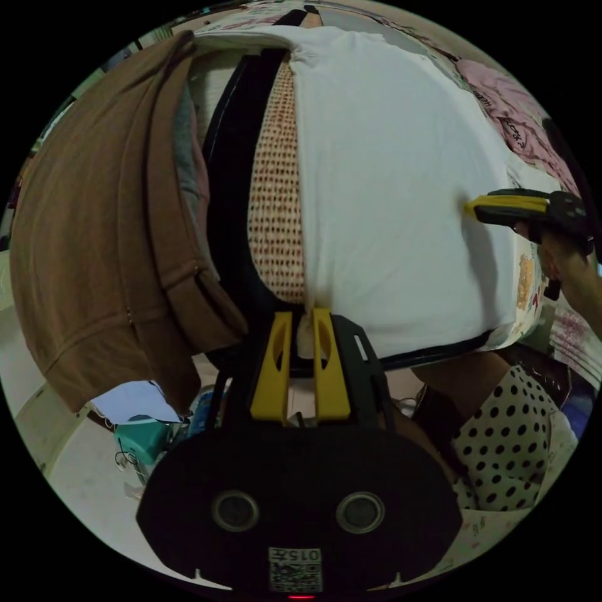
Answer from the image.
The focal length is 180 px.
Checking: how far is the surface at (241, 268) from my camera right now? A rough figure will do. Approximately 176 mm.
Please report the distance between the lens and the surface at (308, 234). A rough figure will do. Around 179 mm.
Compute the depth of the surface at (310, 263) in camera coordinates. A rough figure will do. Around 186 mm.
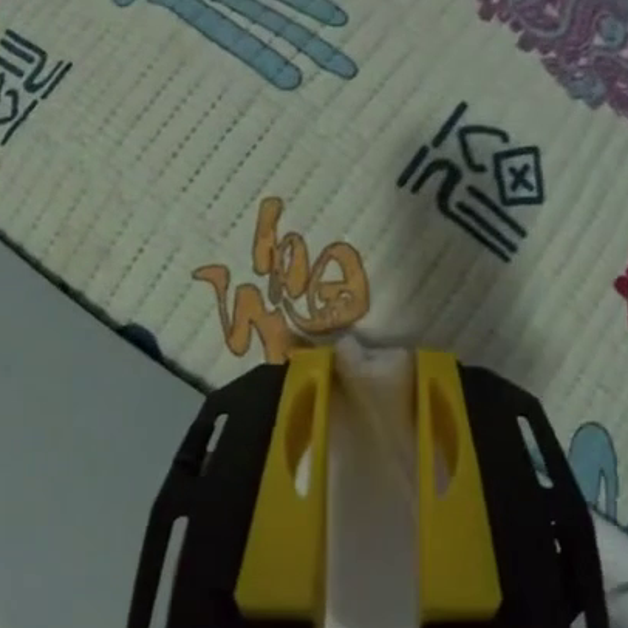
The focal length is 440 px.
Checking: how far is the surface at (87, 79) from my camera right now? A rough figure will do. Approximately 238 mm.
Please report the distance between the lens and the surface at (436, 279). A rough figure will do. Around 241 mm.
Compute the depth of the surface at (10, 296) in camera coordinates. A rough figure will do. Around 232 mm.
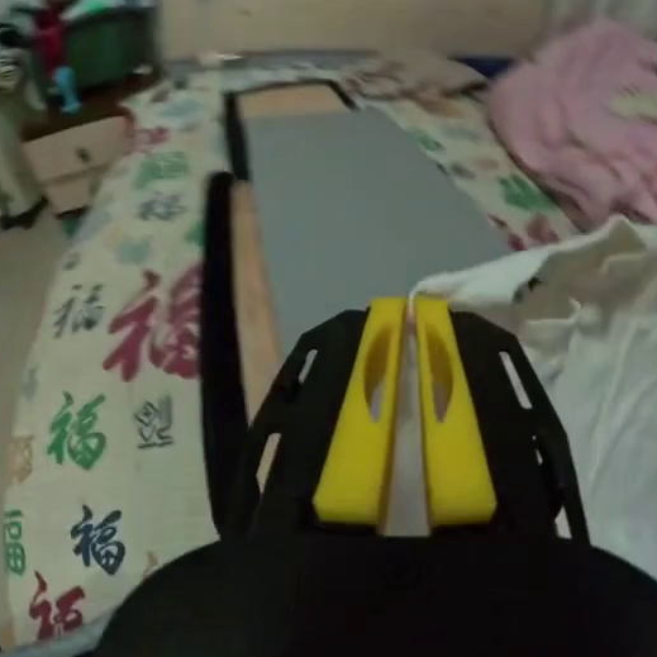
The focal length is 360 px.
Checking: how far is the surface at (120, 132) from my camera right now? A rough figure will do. Approximately 1349 mm.
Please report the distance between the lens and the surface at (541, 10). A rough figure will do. Around 1464 mm.
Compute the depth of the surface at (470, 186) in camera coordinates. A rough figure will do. Around 913 mm.
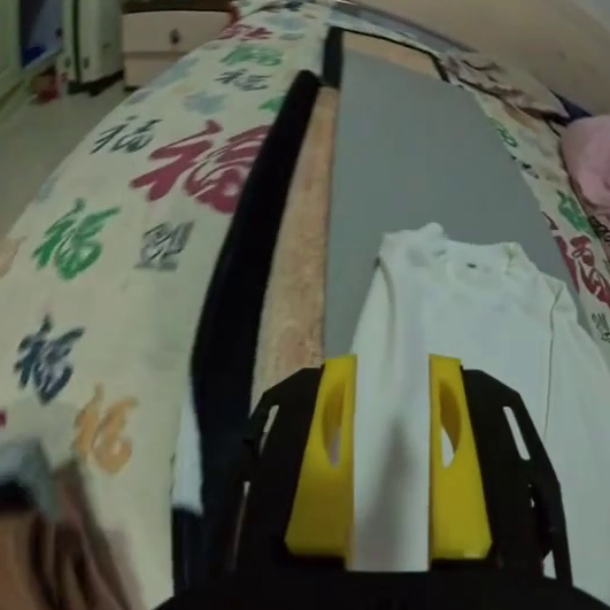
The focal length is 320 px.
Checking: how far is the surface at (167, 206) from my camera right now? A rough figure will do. Approximately 473 mm.
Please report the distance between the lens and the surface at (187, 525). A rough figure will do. Around 261 mm.
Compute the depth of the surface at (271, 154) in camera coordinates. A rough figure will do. Around 550 mm.
